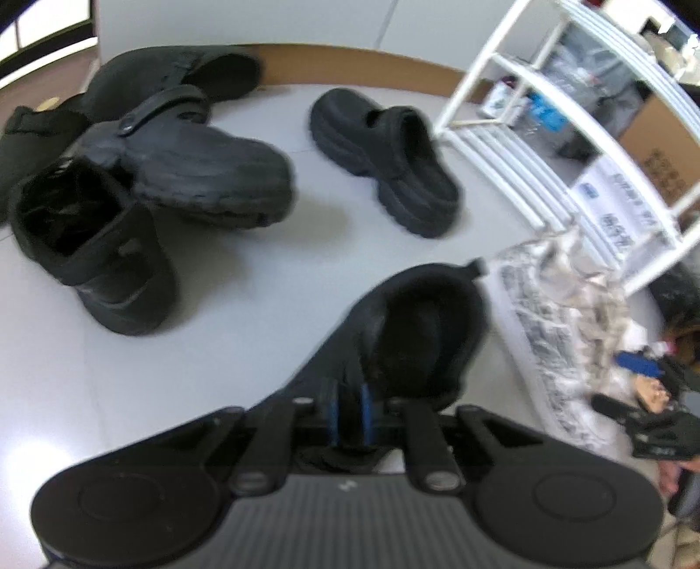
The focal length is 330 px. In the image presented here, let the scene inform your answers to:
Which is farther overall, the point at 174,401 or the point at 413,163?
the point at 413,163

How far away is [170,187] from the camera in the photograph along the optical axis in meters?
0.203

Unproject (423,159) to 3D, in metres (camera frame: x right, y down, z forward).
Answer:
(0.097, -0.191, 0.378)

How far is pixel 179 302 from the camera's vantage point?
263 mm

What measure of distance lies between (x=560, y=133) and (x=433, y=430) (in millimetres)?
918

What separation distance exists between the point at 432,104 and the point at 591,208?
1.385 ft

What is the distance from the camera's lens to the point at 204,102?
9.27 inches

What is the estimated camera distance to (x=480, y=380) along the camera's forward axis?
31.7cm

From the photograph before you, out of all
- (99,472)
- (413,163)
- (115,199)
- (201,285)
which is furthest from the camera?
(413,163)

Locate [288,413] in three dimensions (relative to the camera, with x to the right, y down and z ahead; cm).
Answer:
(-1.7, 3.1, 8.9)

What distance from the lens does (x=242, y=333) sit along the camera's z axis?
26.9cm

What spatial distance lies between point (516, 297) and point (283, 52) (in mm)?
520

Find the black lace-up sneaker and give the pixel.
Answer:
(407, 346)

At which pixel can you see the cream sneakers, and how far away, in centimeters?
[565,315], 27.4 centimeters

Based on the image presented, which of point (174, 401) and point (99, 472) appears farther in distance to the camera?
point (174, 401)

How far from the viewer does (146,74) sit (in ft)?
0.933

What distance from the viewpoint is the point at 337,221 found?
14.10 inches

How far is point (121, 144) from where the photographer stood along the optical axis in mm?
206

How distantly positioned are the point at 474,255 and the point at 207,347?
1.106 feet
